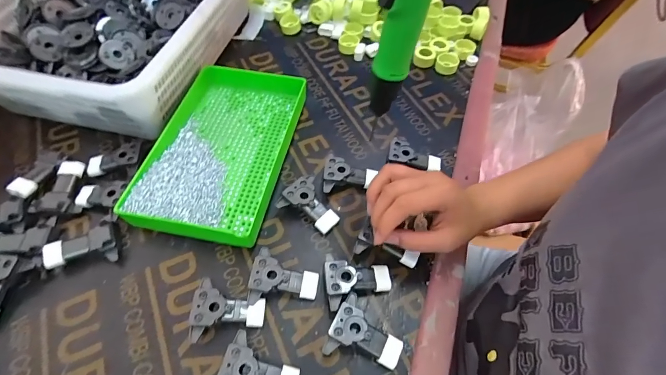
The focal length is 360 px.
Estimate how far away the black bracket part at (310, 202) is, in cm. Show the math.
Endpoints: (285, 188), (339, 221)
True size ≈ 7.1 cm
Size in pixels = sqrt((339 - 285)^2 + (221 - 188)^2) = 63 px
Distance from the camera = focal length * true size / size in pixels = 360 * 7.1 / 63 = 40.6 cm
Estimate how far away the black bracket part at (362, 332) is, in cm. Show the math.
Endpoints: (331, 323), (403, 347)
True size ≈ 6.9 cm
Size in pixels = sqrt((403 - 331)^2 + (347 - 323)^2) = 76 px
Distance from the camera = focal length * true size / size in pixels = 360 * 6.9 / 76 = 32.7 cm
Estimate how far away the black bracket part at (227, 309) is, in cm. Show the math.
Endpoints: (190, 310), (265, 310)
True size ≈ 7.0 cm
Size in pixels = 265 - 190 = 75 px
Distance from the camera = focal length * true size / size in pixels = 360 * 7.0 / 75 = 33.6 cm
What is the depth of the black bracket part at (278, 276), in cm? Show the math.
Endpoints: (249, 275), (319, 275)
True size ≈ 6.9 cm
Size in pixels = 319 - 249 = 70 px
Distance from the camera = focal length * true size / size in pixels = 360 * 6.9 / 70 = 35.5 cm
